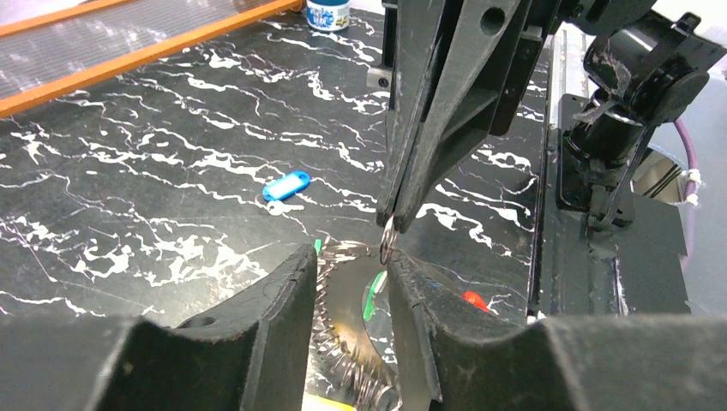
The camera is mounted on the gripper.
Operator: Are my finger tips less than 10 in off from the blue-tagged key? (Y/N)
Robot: Y
